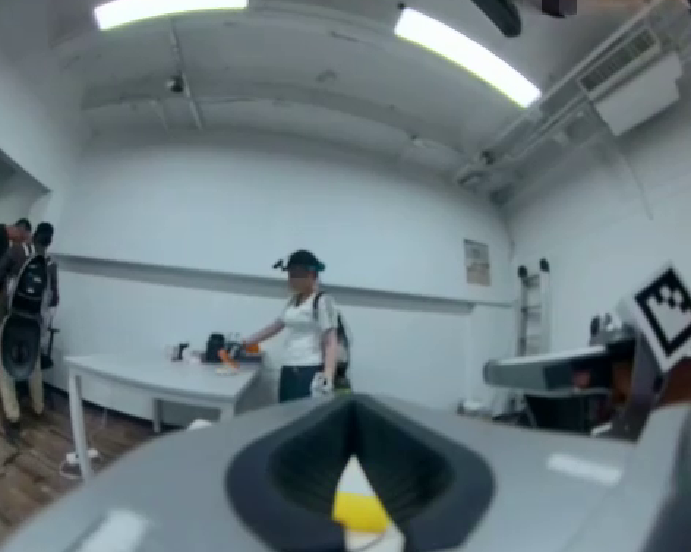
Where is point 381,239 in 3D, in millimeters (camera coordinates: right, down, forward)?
(368, -380, 2242)

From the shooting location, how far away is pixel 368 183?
2.37 m

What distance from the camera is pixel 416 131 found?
6.937ft

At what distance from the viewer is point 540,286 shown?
2.02m

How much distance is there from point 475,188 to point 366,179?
1693mm

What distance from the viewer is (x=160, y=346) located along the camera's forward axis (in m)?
1.61

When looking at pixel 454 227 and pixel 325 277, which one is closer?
pixel 325 277

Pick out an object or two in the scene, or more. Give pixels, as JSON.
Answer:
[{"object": "corn cob", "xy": [360, 510]}]

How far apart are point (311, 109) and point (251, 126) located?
793mm

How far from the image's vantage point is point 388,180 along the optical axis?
8.049 ft

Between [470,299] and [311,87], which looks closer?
[311,87]

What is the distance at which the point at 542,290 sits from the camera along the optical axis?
6.543ft

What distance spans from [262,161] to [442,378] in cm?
302.1

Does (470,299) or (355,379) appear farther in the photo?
(470,299)

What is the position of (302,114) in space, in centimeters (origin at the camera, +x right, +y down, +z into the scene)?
(-46.9, -172.6, 206.1)

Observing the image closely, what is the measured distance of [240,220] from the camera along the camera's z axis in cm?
195.8

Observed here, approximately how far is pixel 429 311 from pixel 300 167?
2068mm

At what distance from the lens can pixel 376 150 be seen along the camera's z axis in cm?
248.1
